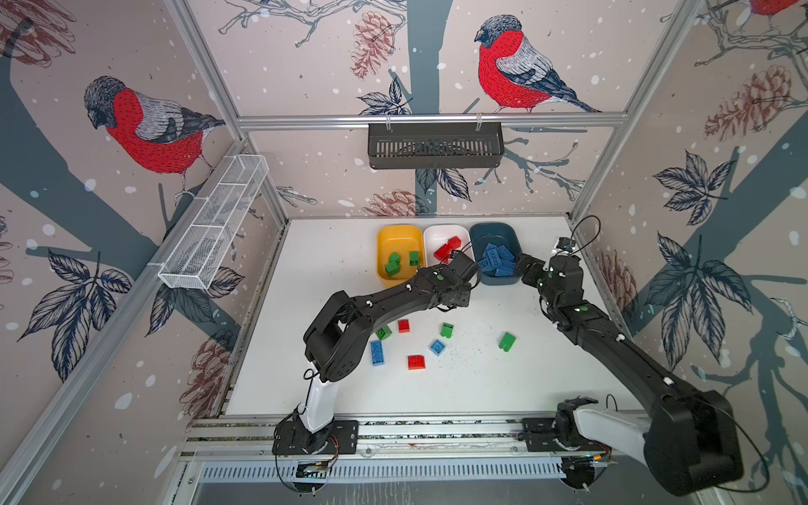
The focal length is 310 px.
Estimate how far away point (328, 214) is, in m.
1.273
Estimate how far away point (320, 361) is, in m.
0.505
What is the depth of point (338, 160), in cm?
108.4
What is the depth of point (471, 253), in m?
1.033
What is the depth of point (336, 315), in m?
0.507
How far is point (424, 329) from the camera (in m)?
0.929
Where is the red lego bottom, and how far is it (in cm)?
(415, 361), 84.9 cm
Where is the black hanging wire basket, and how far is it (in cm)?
(476, 149), 107.8 cm
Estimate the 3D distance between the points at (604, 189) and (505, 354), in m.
0.724
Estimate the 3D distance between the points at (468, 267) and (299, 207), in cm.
82.7
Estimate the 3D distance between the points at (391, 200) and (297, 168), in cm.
36.3
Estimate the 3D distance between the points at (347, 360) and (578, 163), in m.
1.025
